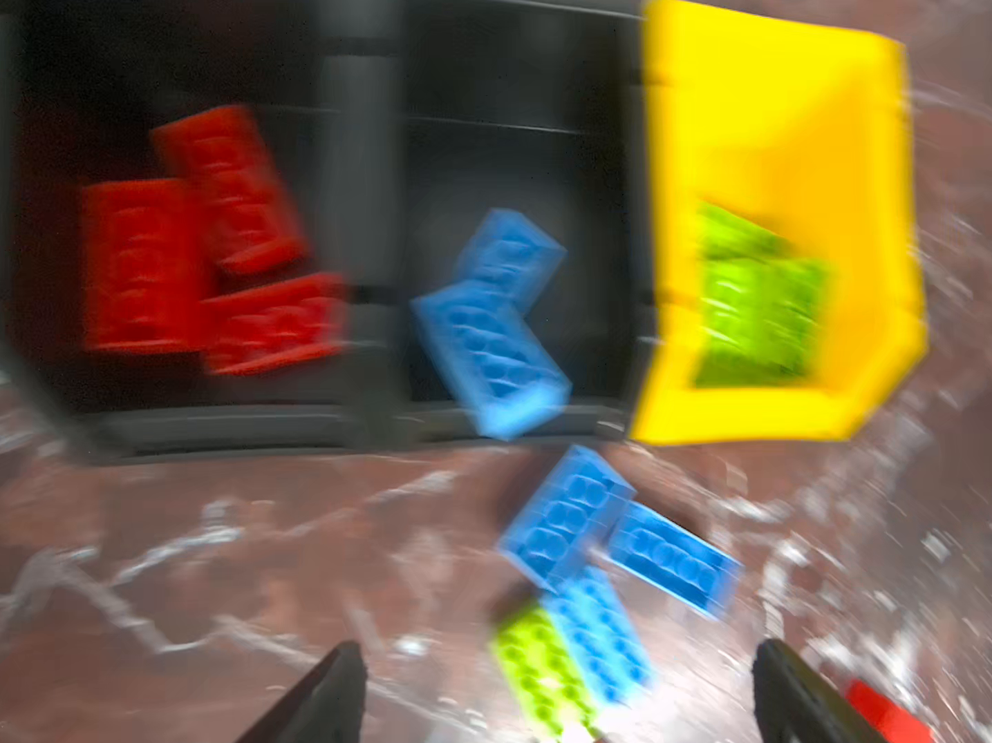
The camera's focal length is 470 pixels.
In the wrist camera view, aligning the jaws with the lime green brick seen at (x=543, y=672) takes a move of 1 centimeter left and 13 centimeters down.
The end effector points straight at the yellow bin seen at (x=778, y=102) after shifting 12 centimeters right and 11 centimeters up.
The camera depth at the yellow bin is 25 centimeters.
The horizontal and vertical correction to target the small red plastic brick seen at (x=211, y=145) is 16 centimeters left and 9 centimeters up.
